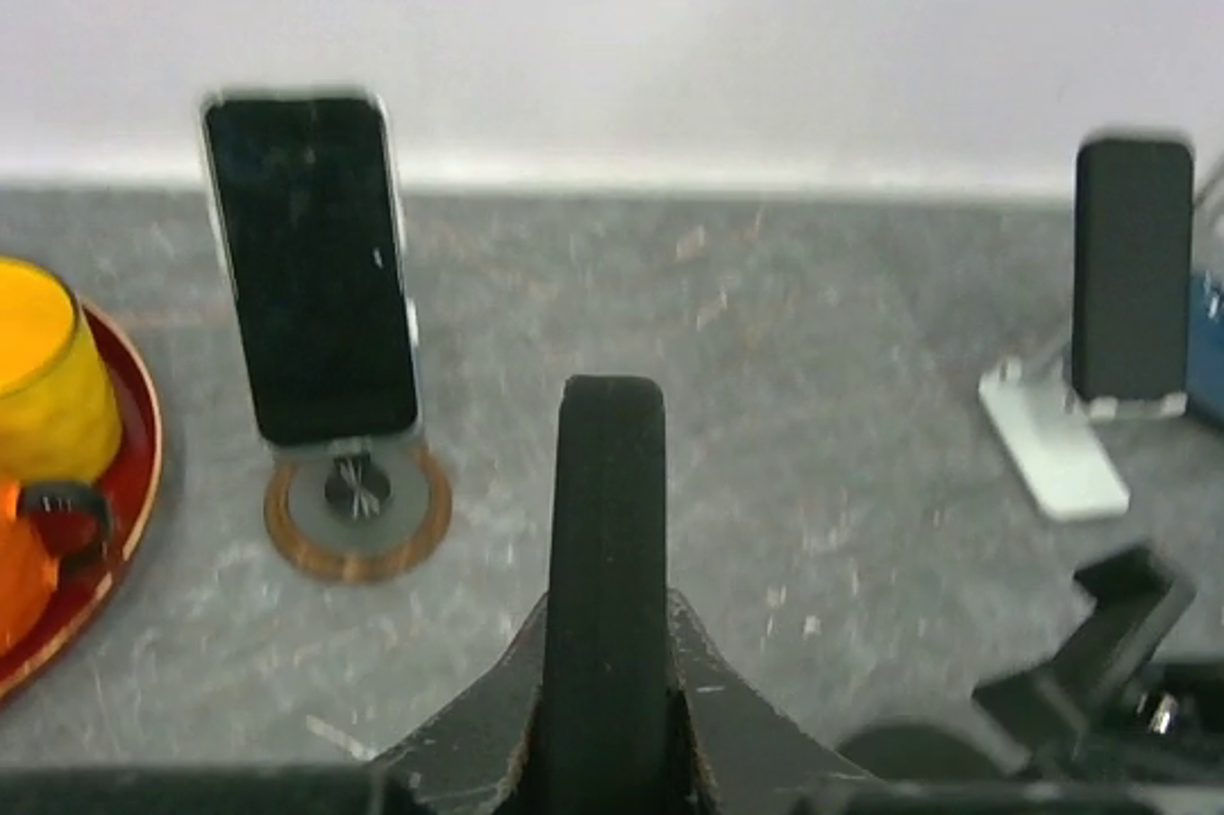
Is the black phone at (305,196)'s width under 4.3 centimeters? No
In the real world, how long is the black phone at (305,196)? Around 14.5 centimeters
